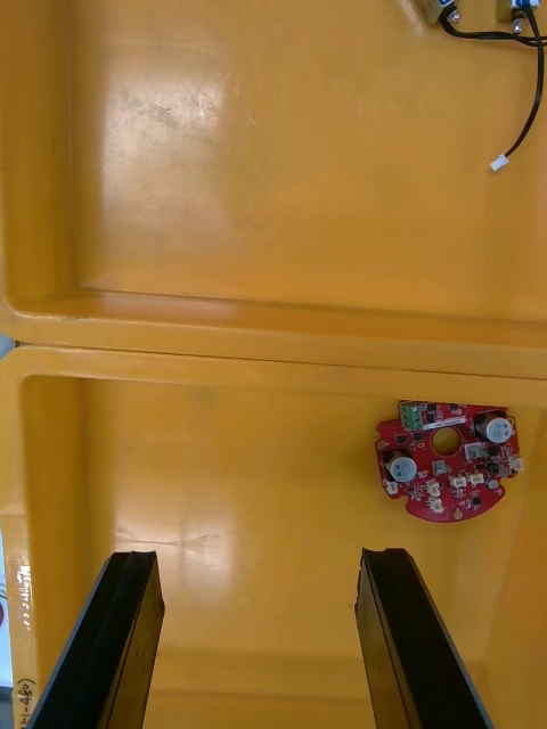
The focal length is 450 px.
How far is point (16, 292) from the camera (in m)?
0.22
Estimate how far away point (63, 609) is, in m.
0.29
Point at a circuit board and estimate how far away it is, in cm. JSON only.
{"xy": [446, 458], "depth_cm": 28.7}
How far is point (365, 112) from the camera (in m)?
0.25
